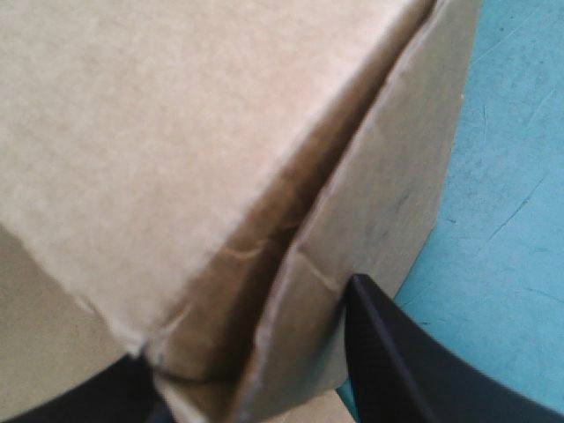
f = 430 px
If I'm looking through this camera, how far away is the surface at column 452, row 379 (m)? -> It's 0.071 metres away.
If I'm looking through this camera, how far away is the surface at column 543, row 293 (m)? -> It's 0.216 metres away.
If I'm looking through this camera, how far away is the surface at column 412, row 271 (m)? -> It's 0.234 metres away.
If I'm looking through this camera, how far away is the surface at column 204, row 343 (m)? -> It's 0.068 metres away.
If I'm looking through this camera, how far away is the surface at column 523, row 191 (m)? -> It's 0.232 metres away.
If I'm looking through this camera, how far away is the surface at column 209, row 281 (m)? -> It's 0.066 metres away.
